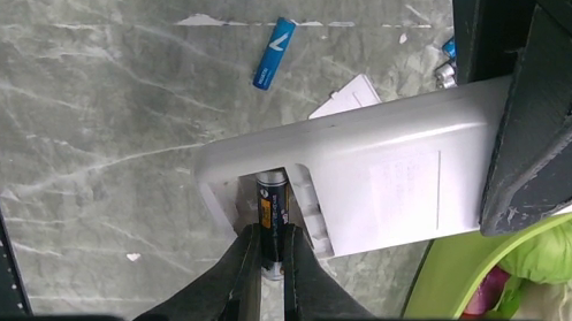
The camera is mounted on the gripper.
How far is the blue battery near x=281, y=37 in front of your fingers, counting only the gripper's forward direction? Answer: 145 mm.
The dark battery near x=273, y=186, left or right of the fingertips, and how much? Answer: My estimate is 1 mm right.
